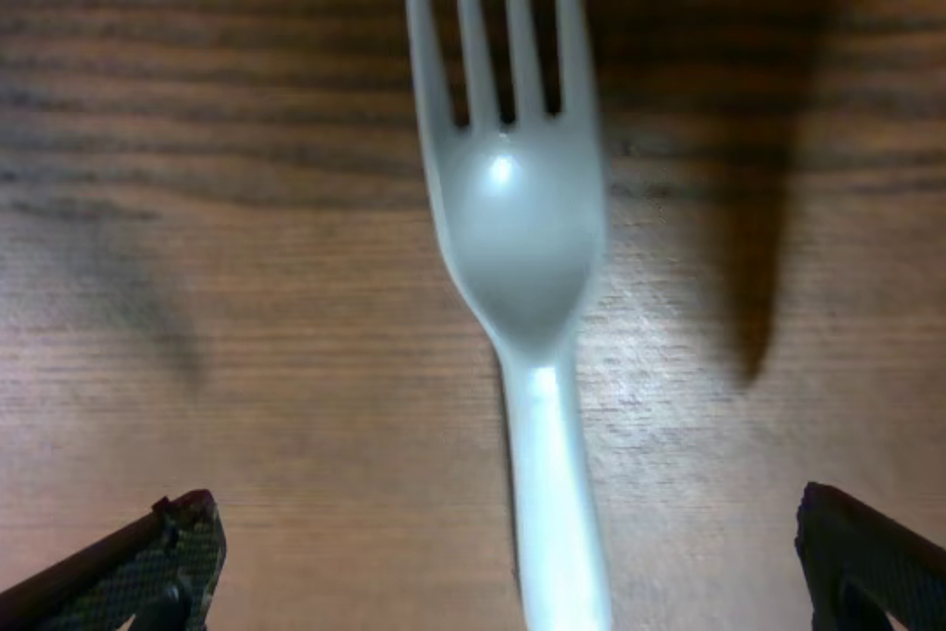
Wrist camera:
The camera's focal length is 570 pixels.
Side offset from my fingertips to the white plastic fork in cm?
=> Just about 0.3 cm right.
How far to go forward till I'm level with the white plastic fork in cm?
=> Estimated 0.9 cm.
